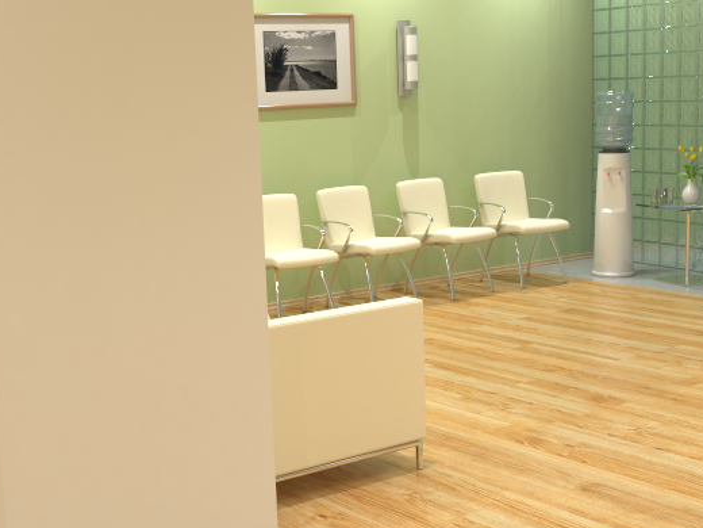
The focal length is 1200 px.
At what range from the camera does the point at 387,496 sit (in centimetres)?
483

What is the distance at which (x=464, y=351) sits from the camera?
7.40m

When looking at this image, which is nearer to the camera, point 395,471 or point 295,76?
point 395,471

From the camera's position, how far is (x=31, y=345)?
140 inches

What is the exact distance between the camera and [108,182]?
12.0ft

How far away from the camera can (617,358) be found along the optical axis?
23.3 feet

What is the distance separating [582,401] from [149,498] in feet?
9.68

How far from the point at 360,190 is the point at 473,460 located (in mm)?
4251

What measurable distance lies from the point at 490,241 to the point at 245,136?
6029 mm

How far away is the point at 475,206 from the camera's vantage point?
1016 centimetres

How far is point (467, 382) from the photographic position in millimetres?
6628

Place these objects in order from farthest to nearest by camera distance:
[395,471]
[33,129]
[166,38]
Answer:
[395,471] > [166,38] > [33,129]

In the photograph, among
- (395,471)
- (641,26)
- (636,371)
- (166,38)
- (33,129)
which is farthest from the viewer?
(641,26)

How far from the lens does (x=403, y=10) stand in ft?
31.2

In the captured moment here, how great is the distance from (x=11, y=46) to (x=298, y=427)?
6.41 ft

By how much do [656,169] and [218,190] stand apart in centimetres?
715

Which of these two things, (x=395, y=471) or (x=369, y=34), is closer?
(x=395, y=471)

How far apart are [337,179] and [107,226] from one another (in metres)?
5.65

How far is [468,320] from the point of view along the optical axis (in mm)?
8366

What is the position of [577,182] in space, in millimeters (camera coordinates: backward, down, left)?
(-10882, -731, -2030)

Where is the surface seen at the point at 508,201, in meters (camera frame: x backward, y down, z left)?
(-10.04, -0.52, -1.30)

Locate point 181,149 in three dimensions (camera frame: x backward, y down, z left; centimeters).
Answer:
(-381, -36, 54)

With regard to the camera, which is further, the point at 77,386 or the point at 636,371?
the point at 636,371
